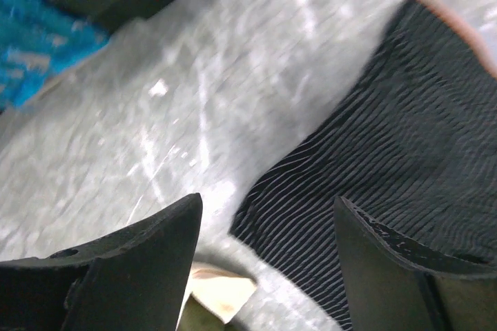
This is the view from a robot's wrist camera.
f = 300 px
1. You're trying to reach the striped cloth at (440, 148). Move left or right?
Should be right.
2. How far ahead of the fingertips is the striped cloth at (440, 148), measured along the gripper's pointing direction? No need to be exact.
3 inches more.
